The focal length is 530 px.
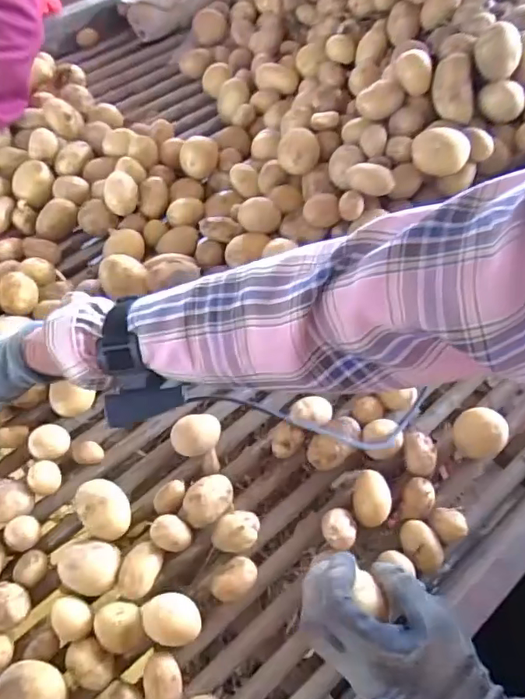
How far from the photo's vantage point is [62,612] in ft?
1.433

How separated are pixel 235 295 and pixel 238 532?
0.216 metres

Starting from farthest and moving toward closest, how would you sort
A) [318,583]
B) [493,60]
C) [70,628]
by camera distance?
[493,60], [70,628], [318,583]

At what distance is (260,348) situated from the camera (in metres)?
0.387

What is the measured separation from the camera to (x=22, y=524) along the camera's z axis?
0.474 meters

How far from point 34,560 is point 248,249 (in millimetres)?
379

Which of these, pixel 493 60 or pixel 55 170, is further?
pixel 55 170

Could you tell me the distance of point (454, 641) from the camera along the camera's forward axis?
13.90 inches

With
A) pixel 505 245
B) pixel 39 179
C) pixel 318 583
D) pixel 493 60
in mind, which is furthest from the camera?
pixel 39 179

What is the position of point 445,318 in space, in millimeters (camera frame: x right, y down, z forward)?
(105, -18, 301)

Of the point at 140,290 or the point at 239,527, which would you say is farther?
the point at 140,290

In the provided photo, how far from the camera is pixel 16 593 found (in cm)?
44.1

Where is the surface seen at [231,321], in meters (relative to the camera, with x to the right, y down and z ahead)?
(-0.023, -0.021, 0.391)

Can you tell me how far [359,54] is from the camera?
68.9 cm

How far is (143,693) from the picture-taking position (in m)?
0.417

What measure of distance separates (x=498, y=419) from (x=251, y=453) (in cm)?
24.6

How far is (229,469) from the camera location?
0.535 m

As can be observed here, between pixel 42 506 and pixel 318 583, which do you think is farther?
pixel 42 506

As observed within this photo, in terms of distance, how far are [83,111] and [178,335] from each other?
1.731 ft

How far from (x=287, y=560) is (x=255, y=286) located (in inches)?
10.43

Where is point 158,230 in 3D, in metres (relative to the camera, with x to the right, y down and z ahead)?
(-0.132, -0.152, 0.671)

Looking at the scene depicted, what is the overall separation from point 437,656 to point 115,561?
10.65 inches

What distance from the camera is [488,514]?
51.7 cm
